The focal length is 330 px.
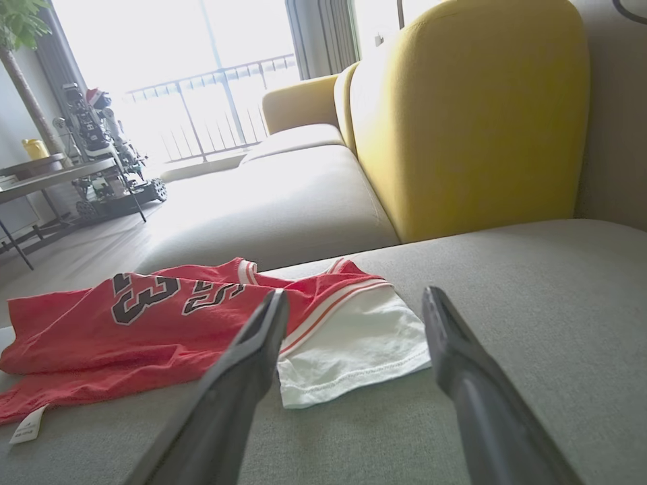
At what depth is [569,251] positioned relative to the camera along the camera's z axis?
359mm

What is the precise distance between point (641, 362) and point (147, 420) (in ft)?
1.206

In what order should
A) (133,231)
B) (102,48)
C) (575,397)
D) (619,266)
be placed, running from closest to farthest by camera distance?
1. (575,397)
2. (619,266)
3. (133,231)
4. (102,48)

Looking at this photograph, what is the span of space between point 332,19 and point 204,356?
3487 millimetres

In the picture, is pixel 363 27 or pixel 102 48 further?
pixel 102 48

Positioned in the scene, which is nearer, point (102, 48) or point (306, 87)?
point (306, 87)

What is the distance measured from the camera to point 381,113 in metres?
0.640

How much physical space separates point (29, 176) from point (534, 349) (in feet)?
10.505

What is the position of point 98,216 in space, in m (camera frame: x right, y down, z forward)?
(-1.785, -0.206, 2.764)

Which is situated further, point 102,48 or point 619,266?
point 102,48

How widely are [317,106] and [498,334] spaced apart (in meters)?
2.550

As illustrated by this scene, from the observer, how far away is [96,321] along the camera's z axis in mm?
376

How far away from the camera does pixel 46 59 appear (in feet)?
10.055

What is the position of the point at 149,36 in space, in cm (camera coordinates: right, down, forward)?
(-163.4, -193.6, 320.1)

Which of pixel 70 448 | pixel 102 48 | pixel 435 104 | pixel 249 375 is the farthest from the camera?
pixel 102 48

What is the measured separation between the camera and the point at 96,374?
1.086 ft

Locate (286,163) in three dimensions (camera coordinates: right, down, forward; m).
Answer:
(-0.132, -0.289, 1.243)

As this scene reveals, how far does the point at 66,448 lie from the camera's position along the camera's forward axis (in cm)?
26.4

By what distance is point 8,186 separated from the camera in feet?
6.685

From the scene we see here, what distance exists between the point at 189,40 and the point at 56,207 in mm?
1909

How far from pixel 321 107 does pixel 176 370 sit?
8.278ft

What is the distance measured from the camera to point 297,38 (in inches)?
123.10

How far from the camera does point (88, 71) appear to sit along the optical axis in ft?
10.825
